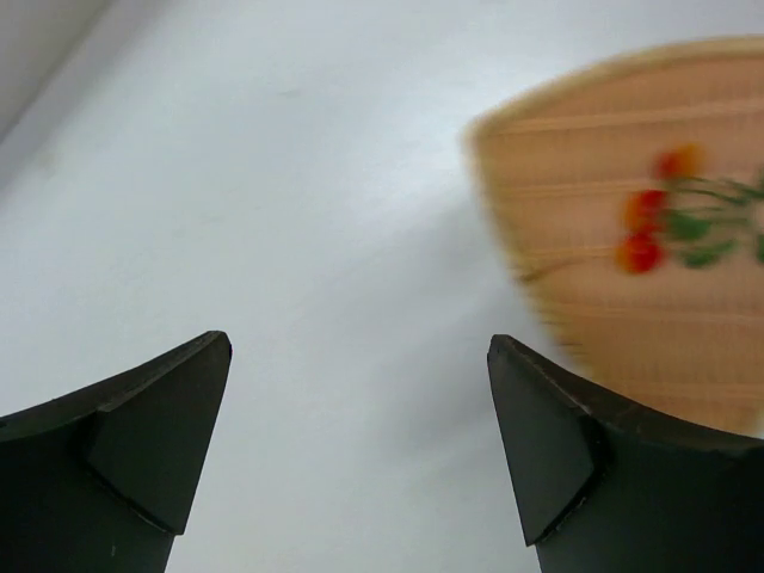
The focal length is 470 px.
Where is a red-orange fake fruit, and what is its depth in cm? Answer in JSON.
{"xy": [638, 256], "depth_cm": 27.6}
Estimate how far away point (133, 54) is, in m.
0.38
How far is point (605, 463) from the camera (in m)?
0.07
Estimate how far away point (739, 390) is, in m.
0.25
